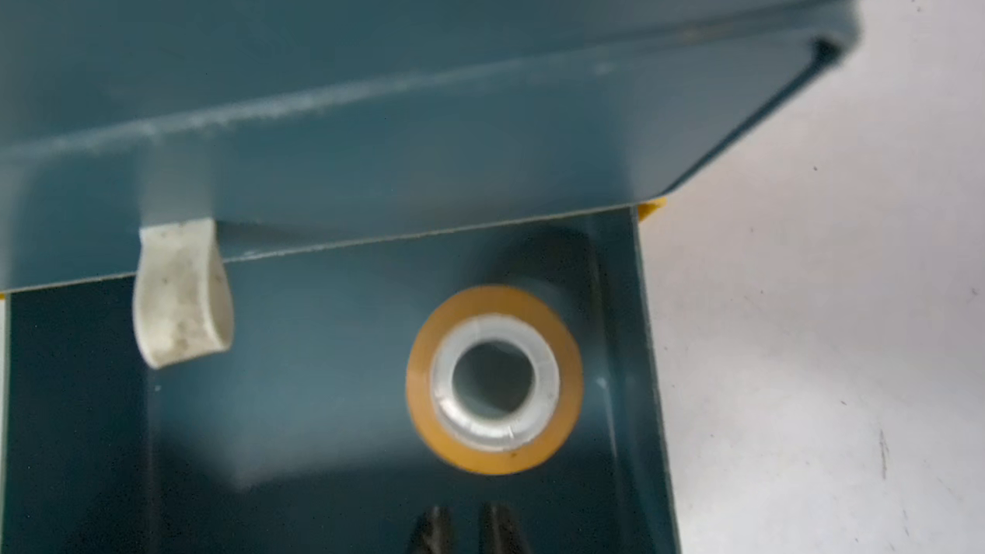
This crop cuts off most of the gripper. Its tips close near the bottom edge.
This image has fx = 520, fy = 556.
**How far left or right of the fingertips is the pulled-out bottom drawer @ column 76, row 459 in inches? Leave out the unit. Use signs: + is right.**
-5.1

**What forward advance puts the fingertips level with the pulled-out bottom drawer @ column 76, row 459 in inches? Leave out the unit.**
2.4

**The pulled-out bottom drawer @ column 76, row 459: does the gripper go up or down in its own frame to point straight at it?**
down

